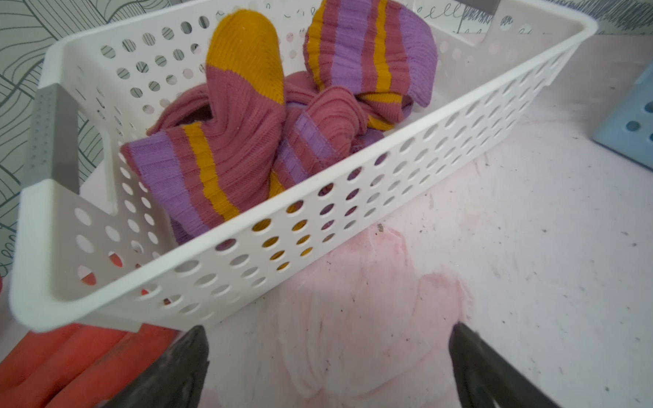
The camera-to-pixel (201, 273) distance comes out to 9.7 centimeters.
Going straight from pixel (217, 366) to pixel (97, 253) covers 7.9 centimeters.
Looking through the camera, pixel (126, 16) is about 29.3 centimeters away.
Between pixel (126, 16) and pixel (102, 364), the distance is 35.5 centimeters.
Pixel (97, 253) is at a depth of 10.4 centimeters.
